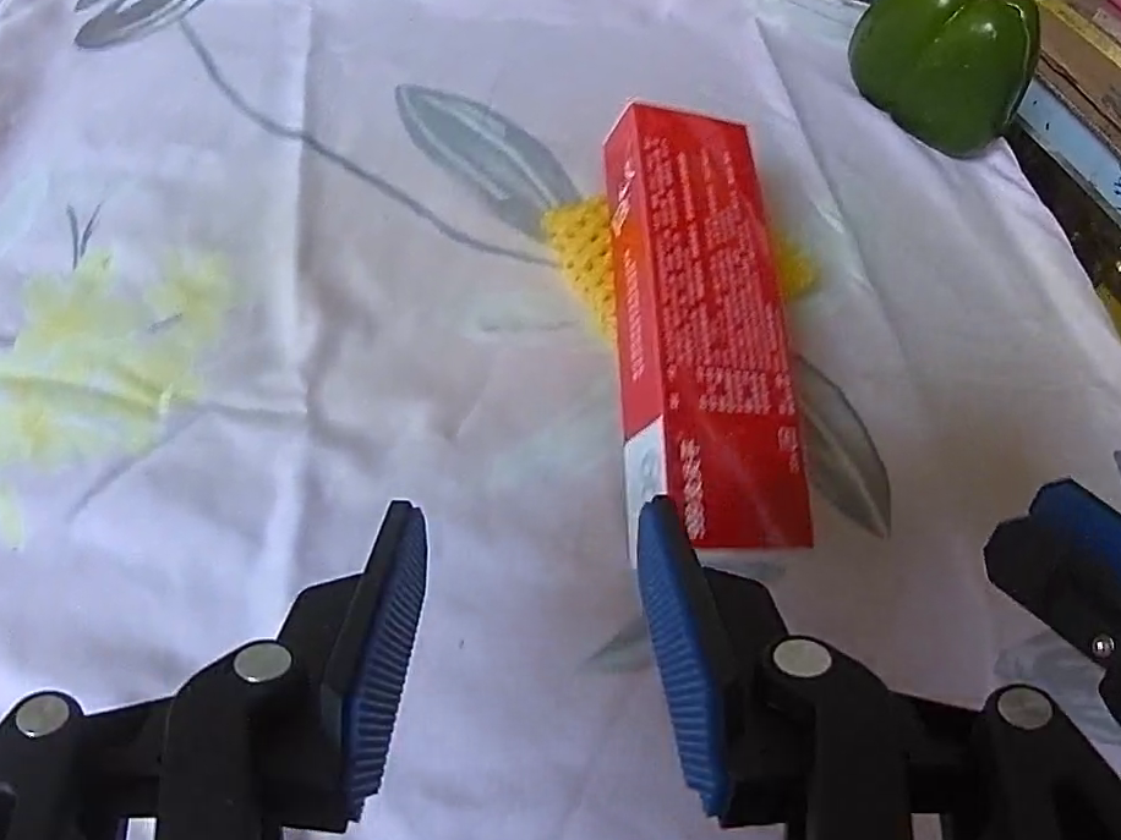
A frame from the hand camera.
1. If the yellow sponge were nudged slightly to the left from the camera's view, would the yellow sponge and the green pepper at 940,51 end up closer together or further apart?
Further apart
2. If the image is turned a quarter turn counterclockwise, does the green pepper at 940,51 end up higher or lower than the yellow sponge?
Higher
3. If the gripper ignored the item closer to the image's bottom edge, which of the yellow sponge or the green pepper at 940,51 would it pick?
The green pepper
